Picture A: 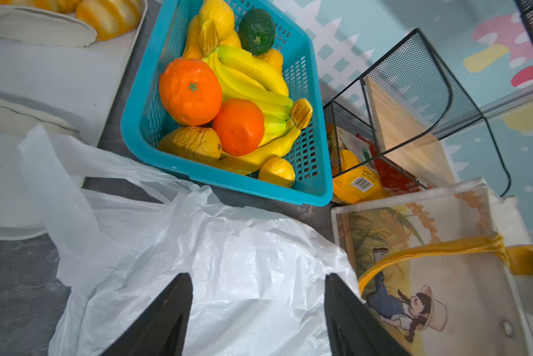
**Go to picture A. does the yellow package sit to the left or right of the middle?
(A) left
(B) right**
B

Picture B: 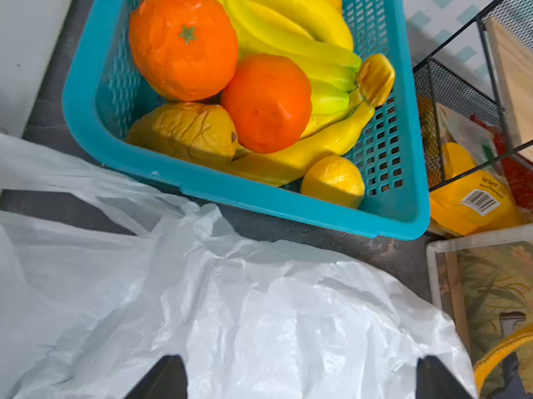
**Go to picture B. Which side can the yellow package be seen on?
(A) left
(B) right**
B

